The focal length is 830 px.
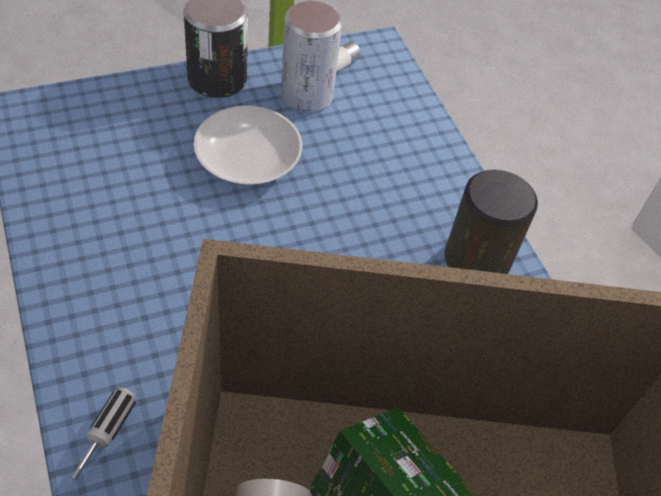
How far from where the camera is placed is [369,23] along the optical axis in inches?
102.60

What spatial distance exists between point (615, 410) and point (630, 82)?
2014 mm

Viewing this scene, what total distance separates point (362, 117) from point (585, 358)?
1.507 feet

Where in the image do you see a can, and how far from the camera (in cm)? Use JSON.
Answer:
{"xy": [491, 222], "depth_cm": 81.1}

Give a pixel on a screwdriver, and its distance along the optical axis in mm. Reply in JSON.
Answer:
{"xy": [107, 423], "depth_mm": 741}

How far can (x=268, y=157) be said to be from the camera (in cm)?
97.6

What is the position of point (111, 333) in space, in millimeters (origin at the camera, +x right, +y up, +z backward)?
(-216, -84, -820)

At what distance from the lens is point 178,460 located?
1.738ft

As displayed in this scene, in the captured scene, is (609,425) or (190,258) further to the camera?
(190,258)

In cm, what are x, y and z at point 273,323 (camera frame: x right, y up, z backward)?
(-4.7, -6.2, -68.8)

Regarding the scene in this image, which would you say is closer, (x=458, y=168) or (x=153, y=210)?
(x=153, y=210)

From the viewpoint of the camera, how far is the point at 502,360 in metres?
0.705

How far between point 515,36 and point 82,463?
2.236m

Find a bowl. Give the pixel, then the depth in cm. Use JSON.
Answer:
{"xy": [248, 145], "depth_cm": 98.5}

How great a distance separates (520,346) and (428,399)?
0.402 feet

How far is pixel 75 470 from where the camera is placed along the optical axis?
0.721 m

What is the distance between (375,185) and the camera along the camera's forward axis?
97.0 cm

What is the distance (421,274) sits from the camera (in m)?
0.624

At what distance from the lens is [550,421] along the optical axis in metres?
0.786
